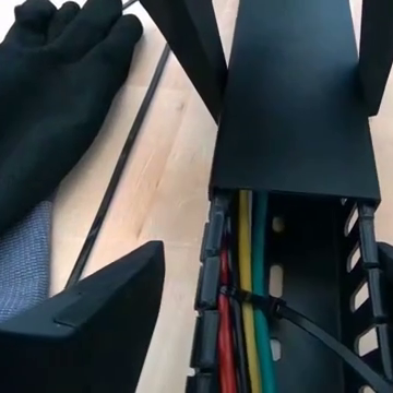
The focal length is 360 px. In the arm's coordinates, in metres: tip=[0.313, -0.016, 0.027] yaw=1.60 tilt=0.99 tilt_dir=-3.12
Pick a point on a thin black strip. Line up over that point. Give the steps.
Thin black strip: pixel (263, 300)
Where the gripper would land: (270, 269)
Offset right in the image ≈ -0.002 m
Offset up in the image ≈ -0.010 m
Image right, in the arm's axes = (cos(yaw), sin(yaw)) = (cos(1.60), sin(1.60)) = (-0.029, 1.000)
Image up, in the arm's axes = (-sin(yaw), cos(yaw)) = (-1.000, -0.029)
Move = offset right × image right + offset up × image up = -0.002 × (-0.029, 1.000) + (-0.010) × (-1.000, -0.029) = (0.010, -0.002) m
Goal = tip + move = (0.313, -0.016) + (0.010, -0.002) = (0.323, -0.018) m
Length of the move = √(0.010² + (-0.002)²) = 0.010 m
Lined up before the move (within 0.02 m)? 0.010 < 0.02, so yes
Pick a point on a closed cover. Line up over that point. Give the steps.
Closed cover: pixel (296, 120)
Where the gripper would land: (270, 269)
Offset right in the image ≈ 0.008 m
Offset up in the image ≈ 0.039 m
Image right, in the arm's axes = (cos(yaw), sin(yaw)) = (cos(1.60), sin(1.60)) = (-0.029, 1.000)
Image up, in the arm's axes = (-sin(yaw), cos(yaw)) = (-1.000, -0.029)
Move = offset right × image right + offset up × image up = 0.008 × (-0.029, 1.000) + 0.039 × (-1.000, -0.029) = (-0.039, 0.007) m
Goal = tip + move = (0.313, -0.016) + (-0.039, 0.007) = (0.274, -0.009) m
Length of the move = √((-0.039)² + 0.007²) = 0.040 m
Lined up before the move (within 0.02 m)? 0.040 ≥ 0.02, so no
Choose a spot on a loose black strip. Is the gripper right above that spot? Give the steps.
Loose black strip: pixel (121, 164)
Where the gripper would land: (270, 269)
Offset right in the image ≈ -0.066 m
Offset up in the image ≈ 0.063 m
Image right, in the arm's axes = (cos(yaw), sin(yaw)) = (cos(1.60), sin(1.60)) = (-0.029, 1.000)
Image up, in the arm's axes = (-sin(yaw), cos(yaw)) = (-1.000, -0.029)
Move = offset right × image right + offset up × image up = -0.066 × (-0.029, 1.000) + 0.063 × (-1.000, -0.029) = (-0.061, -0.068) m
Goal = tip + move = (0.313, -0.016) + (-0.061, -0.068) = (0.252, -0.084) m
Length of the move = √((-0.061)² + (-0.068)²) = 0.091 m
Lined up (within 0.02 m)? 0.091 ≥ 0.02, so no
